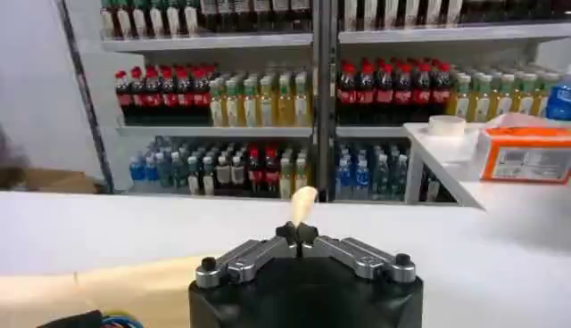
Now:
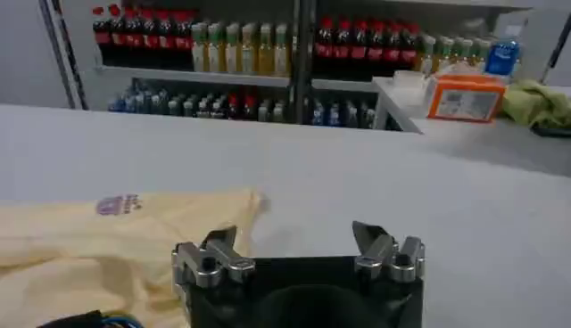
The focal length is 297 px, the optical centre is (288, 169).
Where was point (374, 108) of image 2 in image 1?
[406, 155]
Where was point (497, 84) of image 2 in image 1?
[569, 136]
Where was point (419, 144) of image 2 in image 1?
[482, 227]
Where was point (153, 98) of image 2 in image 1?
[173, 154]
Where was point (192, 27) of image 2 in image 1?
[210, 83]
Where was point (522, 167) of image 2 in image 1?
out of view
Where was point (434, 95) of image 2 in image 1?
[489, 155]
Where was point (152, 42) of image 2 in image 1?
[171, 101]
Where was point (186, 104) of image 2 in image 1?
[205, 160]
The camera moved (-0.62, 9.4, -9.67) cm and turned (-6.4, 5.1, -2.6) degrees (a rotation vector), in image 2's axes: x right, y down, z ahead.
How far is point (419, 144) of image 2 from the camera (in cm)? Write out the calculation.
Same point in image 1: (482, 227)
Lens distortion: small
Without the rotation = (482, 227) rotated by (6.4, -5.1, 2.6) degrees = (442, 199)
Parallax in y = 199 − 144 = 55 px
Pixels from centre = 199 − 169 = 30 px
Depth = (focal length × move down − pixels from centre × move ahead) ÷ parallax = (297 × 9.4 − 30 × (-9.67)) ÷ 55 = (2791.8 − (-290.1)) ÷ 55 = 3081.9 ÷ 55 = 56.0 cm
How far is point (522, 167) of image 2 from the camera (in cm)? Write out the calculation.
Same point in image 1: out of view, so can't triangulate
Estimated depth ≈ 50.1 cm
